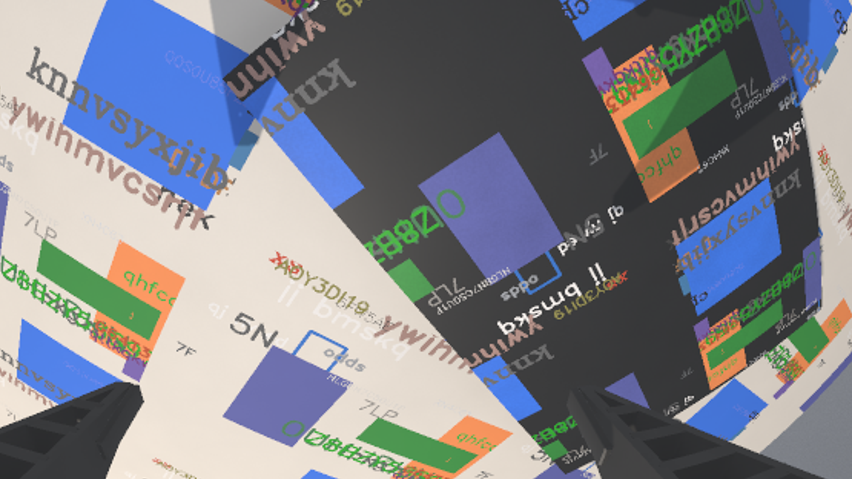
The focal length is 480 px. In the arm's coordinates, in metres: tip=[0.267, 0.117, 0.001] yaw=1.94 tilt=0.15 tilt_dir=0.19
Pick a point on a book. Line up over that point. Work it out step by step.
Book: pixel (565, 134)
Spot straight below the gripper: (361, 274)
Error right in the image ≈ 0.055 m
Error up in the image ≈ 0.054 m
Image right, in the arm's axes = (cos(yaw), sin(yaw)) = (cos(1.94), sin(1.94)) = (-0.361, 0.933)
Image up, in the arm's axes = (-sin(yaw), cos(yaw)) = (-0.933, -0.361)
Move = error right * image right + error up * image up = 0.055 * (-0.361, 0.933) + 0.054 * (-0.933, -0.361) = (-0.070, 0.032) m
Goal = tip + move = (0.267, 0.117) + (-0.070, 0.032) = (0.197, 0.149) m
Distance to move = sqrt((-0.070)^2 + 0.032^2) = 0.077 m
Lined up before moving (within 0.02 m)? 0.077 >= 0.02, so no
